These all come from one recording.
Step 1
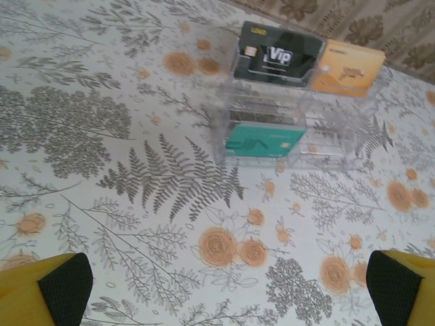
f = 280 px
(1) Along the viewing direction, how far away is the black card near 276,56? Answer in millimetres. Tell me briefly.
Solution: Somewhere near 301 mm.
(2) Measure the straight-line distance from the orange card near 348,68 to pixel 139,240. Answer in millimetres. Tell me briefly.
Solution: roughly 303 mm
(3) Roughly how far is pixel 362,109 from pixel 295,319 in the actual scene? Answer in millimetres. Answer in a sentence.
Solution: It's about 341 mm.
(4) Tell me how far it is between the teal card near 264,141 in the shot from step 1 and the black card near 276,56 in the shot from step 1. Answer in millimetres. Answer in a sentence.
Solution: I get 94 mm.
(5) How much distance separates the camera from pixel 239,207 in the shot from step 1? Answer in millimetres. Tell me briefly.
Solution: Roughly 324 mm from the viewpoint.
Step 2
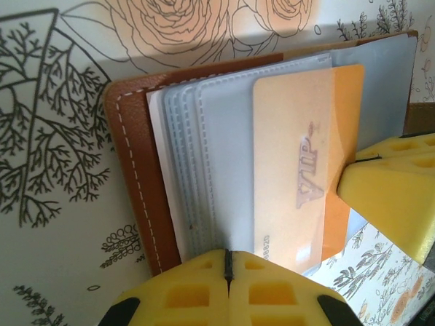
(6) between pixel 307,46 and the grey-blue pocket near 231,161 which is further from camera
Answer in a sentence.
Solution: Pixel 307,46 is farther.
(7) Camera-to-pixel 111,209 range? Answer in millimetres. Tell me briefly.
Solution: 77 mm.
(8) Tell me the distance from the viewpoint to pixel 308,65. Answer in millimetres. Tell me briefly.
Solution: 90 mm or so.
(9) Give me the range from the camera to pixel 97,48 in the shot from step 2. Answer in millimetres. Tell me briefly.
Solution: About 64 mm.
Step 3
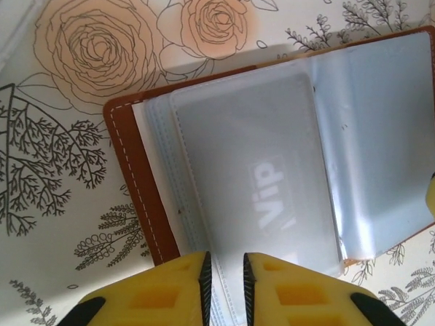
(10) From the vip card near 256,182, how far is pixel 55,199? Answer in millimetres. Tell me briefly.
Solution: 70 mm
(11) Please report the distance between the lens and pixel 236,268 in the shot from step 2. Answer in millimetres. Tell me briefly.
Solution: 77 mm, roughly.
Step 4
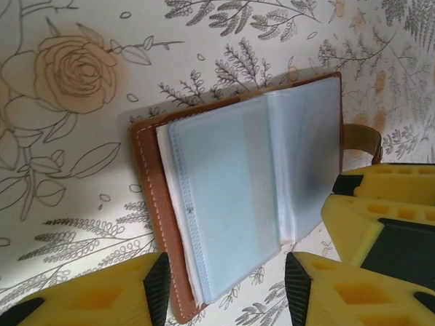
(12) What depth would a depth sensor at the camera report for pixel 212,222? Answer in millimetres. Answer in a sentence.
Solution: The depth is 137 mm.
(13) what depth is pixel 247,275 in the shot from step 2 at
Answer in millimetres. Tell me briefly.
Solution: 73 mm from the camera.
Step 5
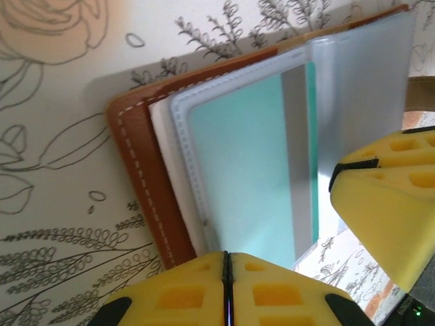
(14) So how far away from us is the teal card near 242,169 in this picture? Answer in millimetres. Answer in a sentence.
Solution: I'd say 91 mm.
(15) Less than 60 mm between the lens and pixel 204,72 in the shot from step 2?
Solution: No
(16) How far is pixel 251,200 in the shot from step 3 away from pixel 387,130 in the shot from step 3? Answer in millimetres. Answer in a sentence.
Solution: It comes to 75 mm.
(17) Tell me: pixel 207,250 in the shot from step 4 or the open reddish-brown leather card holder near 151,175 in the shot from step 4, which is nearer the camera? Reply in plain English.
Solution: The open reddish-brown leather card holder near 151,175 in the shot from step 4, I think.
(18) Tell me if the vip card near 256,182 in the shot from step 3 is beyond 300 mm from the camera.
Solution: No
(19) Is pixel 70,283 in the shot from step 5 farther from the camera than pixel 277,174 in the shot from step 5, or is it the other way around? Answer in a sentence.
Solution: Pixel 277,174 in the shot from step 5 is deeper.
